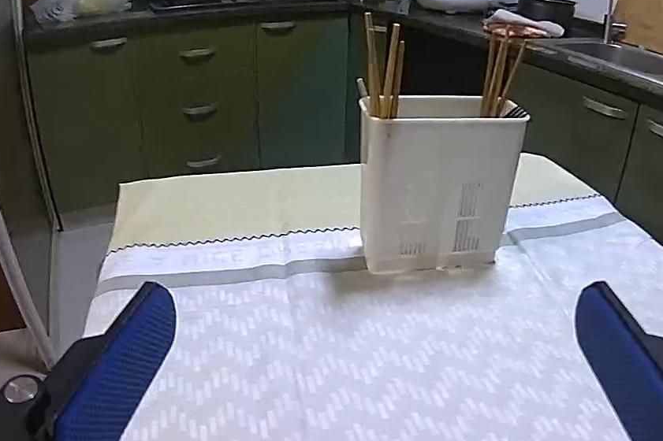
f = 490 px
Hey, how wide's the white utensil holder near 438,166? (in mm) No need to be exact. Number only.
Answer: 140
